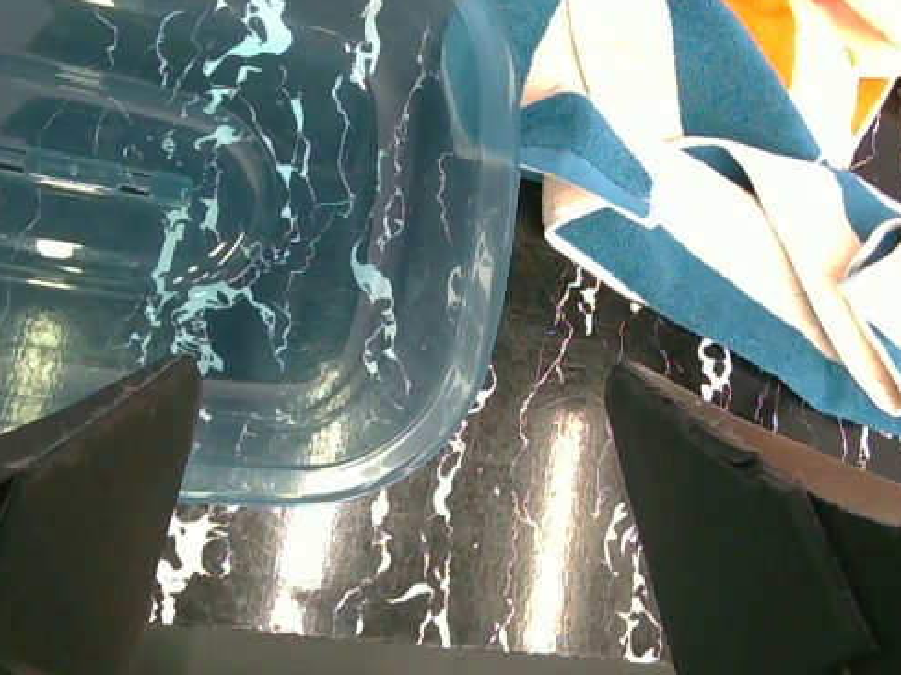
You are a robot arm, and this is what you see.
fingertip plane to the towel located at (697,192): 22.0 centimetres.
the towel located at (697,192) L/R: Right.
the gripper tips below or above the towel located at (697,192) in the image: Below.
